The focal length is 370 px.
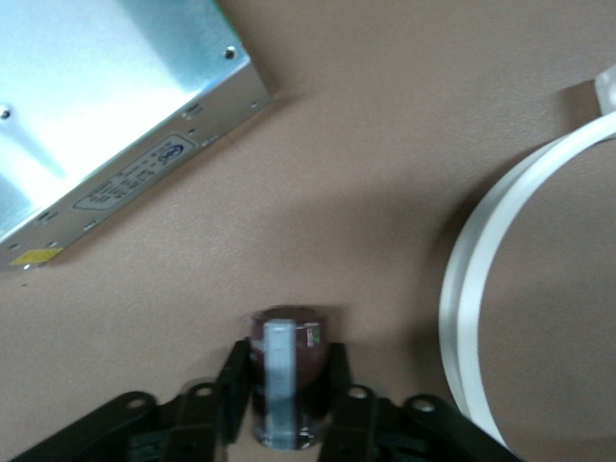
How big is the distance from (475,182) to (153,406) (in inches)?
5.62

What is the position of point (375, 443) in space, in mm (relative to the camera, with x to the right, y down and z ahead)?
(18, 57, 101)

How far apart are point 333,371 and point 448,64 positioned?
13.0cm

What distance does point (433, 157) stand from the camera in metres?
0.153

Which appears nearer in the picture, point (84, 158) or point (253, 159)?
point (84, 158)

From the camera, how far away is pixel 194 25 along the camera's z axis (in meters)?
0.120

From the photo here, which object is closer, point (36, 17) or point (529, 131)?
point (36, 17)

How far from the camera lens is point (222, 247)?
161mm

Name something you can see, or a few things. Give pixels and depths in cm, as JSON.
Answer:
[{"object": "electrolytic capacitor", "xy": [285, 372], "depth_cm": 13.2}]

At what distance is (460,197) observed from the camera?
0.502 ft

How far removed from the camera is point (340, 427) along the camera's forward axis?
0.306 feet

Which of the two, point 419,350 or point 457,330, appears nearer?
point 457,330

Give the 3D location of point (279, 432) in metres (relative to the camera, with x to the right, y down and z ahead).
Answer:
(-0.011, 0.070, 0.132)

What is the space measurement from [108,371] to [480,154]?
0.186 metres

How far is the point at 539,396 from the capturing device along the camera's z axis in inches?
5.98

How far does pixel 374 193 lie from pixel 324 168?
2.3cm

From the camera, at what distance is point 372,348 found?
0.514 feet

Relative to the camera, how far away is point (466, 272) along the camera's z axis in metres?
0.130
